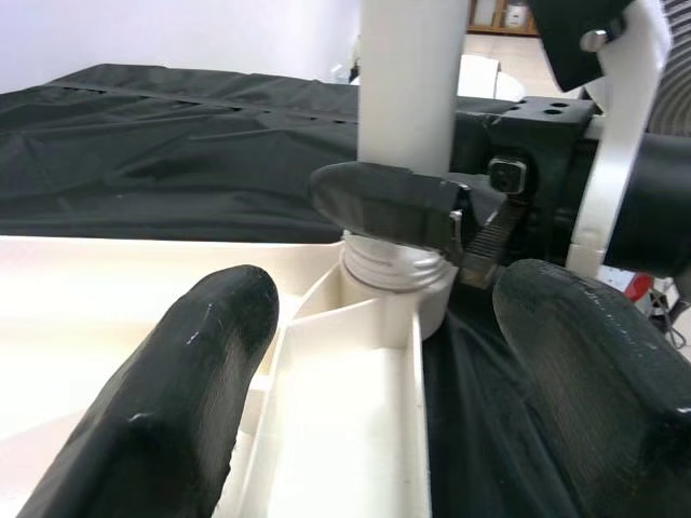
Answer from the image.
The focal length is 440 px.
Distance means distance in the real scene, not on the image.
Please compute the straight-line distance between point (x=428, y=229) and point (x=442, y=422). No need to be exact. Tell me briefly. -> About 3 inches.
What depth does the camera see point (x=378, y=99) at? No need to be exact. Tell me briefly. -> About 6 inches from the camera.
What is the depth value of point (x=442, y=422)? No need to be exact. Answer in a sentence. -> It's about 7 inches away.
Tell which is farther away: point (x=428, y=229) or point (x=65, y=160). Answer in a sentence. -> My answer is point (x=65, y=160).
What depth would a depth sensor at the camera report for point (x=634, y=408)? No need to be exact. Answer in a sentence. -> It's roughly 2 inches from the lens.
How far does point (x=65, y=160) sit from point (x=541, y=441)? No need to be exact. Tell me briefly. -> Just about 17 inches.
